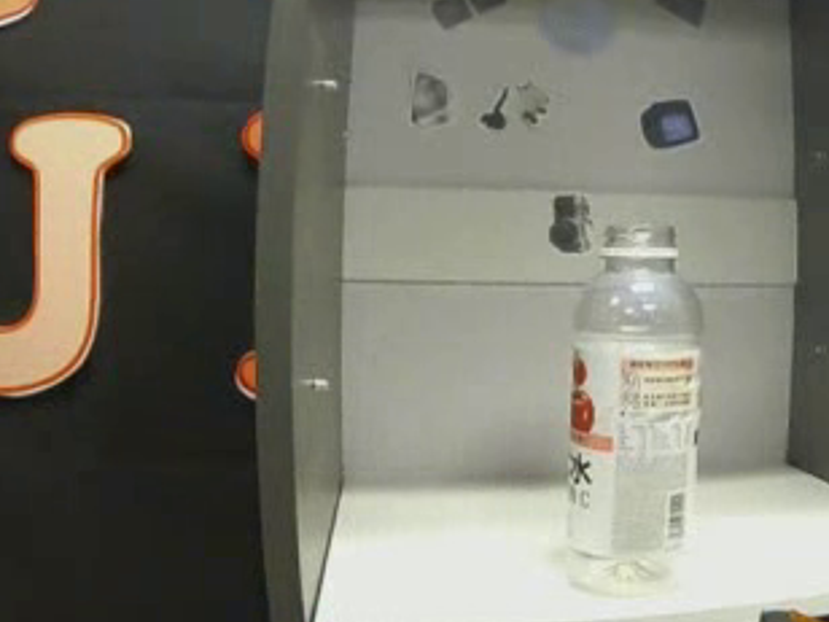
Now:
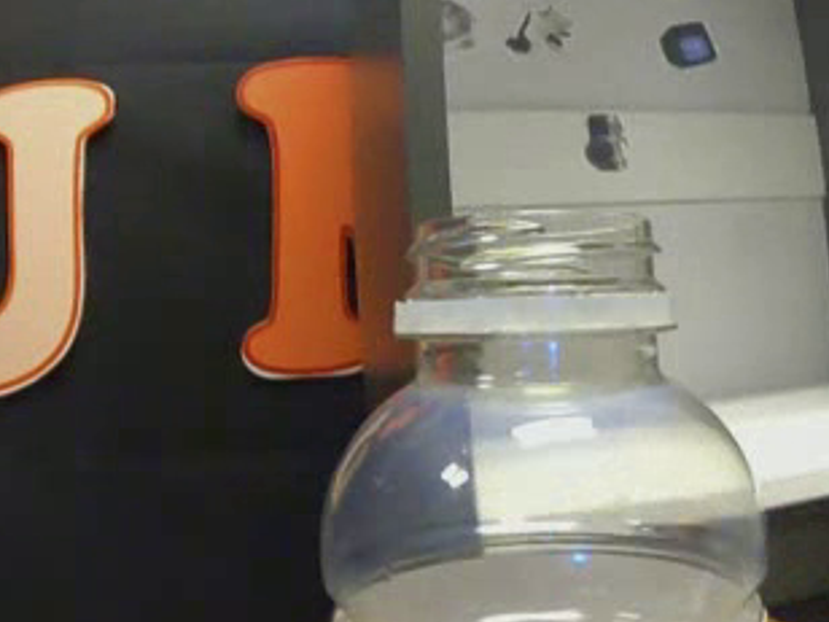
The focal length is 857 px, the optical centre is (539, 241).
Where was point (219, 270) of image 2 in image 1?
[220, 297]
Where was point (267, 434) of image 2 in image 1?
[256, 449]
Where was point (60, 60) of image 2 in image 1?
[85, 91]
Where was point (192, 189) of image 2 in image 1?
[199, 221]
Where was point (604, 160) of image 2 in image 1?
[566, 241]
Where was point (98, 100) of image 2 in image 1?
[115, 135]
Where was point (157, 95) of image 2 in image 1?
[172, 131]
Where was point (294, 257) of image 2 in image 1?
hidden
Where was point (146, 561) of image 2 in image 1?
[144, 551]
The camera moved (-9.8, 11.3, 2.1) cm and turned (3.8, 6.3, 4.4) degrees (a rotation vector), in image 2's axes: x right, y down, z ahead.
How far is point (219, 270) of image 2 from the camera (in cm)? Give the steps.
Same point in image 1: (220, 297)
Lens distortion: too large to triangulate
Depth by eye: about 70.6 cm
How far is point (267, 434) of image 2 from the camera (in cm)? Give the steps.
Same point in image 1: (256, 449)
Lens distortion: too large to triangulate
Depth by eye: about 69.8 cm
